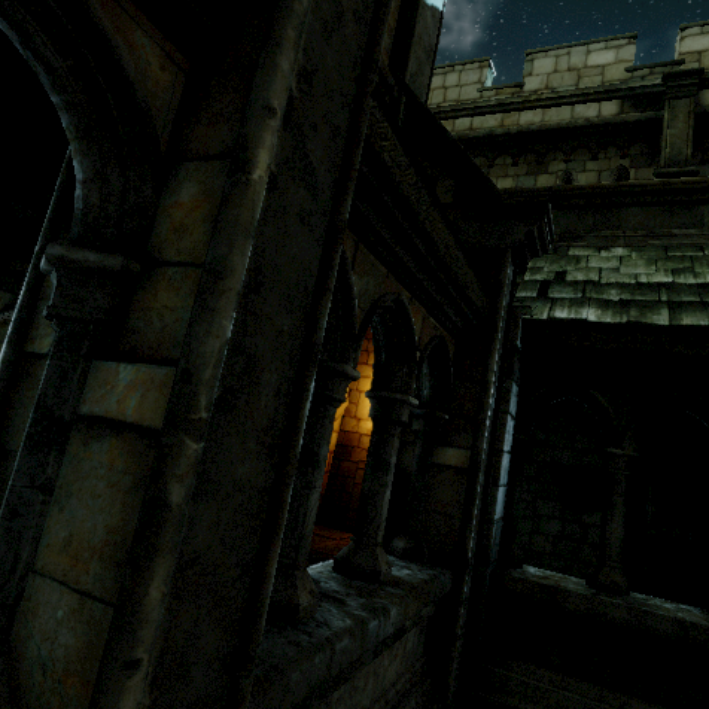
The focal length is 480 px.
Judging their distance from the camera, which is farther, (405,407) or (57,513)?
(405,407)

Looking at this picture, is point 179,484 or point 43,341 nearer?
point 179,484

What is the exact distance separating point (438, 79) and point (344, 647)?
12202 mm

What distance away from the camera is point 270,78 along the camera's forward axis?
4.30 ft

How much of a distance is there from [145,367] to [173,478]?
0.34m

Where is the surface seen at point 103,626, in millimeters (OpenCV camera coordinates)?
(-573, 630, 1153)

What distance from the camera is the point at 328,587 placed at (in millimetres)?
2878

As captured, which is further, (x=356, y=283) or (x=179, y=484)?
(x=356, y=283)

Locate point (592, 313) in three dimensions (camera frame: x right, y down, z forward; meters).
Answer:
(2.27, -0.39, 4.35)

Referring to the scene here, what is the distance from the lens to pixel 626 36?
9.39 m

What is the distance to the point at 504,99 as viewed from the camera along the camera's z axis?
10.2 meters

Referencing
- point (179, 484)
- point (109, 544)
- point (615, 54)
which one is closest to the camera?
point (179, 484)

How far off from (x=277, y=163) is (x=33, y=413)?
95 centimetres

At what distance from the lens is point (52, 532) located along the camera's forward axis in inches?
51.3

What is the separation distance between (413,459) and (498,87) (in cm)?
970

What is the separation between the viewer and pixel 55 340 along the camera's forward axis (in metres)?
1.41

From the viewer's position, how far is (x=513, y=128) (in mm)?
10051

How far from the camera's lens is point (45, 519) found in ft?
4.35

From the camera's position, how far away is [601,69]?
9.50 meters

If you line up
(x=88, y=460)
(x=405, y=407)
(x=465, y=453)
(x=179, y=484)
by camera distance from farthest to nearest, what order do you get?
1. (x=465, y=453)
2. (x=405, y=407)
3. (x=88, y=460)
4. (x=179, y=484)

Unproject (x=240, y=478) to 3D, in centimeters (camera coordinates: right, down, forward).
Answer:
(-31, 35, 136)

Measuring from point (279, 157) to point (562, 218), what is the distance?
5728mm

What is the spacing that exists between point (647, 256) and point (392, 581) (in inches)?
171
